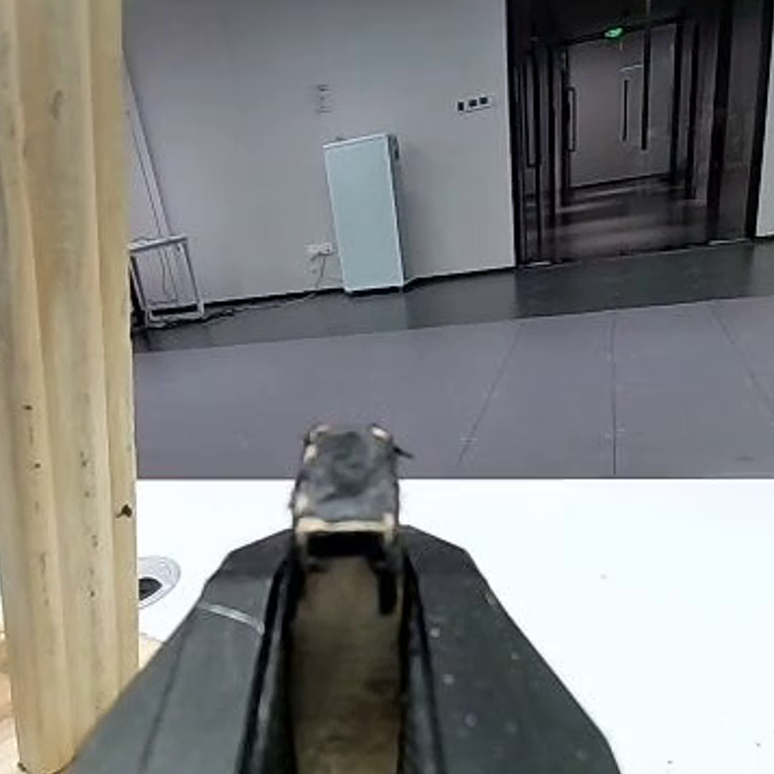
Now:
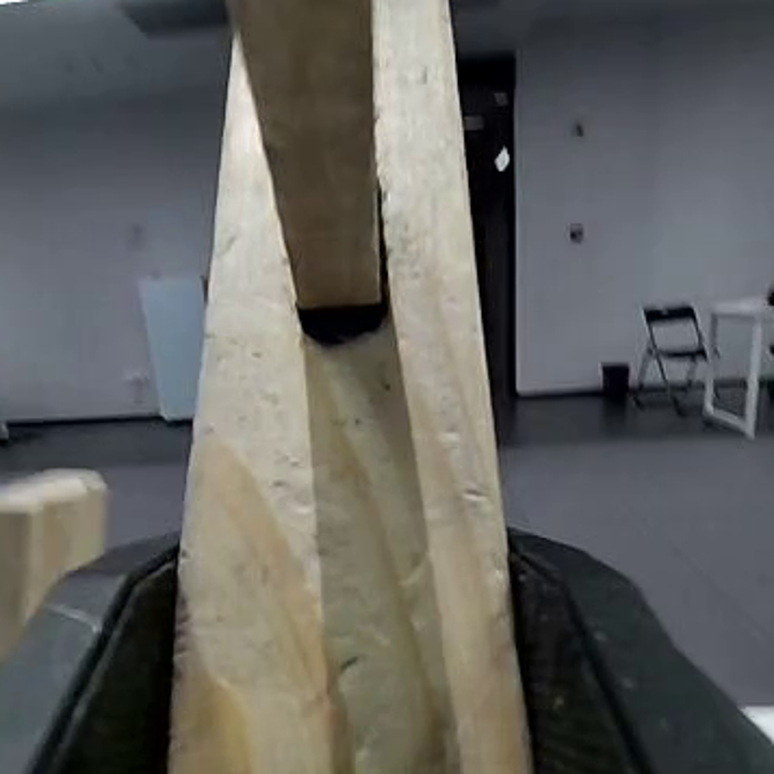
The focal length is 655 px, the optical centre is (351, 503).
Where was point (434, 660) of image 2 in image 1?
moved
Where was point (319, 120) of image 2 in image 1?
moved
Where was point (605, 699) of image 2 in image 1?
on the gripper
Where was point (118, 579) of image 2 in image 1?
on the gripper
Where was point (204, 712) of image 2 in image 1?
moved
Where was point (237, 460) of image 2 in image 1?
moved
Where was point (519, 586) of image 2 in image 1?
on the gripper
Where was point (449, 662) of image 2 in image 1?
moved
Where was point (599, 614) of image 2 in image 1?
on the gripper
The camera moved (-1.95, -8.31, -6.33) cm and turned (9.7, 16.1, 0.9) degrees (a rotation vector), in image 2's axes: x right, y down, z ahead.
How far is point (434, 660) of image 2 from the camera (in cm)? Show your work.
Same point in image 1: it moved, so can't triangulate
Estimated depth ≈ 8.2 cm
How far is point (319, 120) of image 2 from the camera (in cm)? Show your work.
Same point in image 1: it moved, so can't triangulate
Estimated depth ≈ 6.8 cm
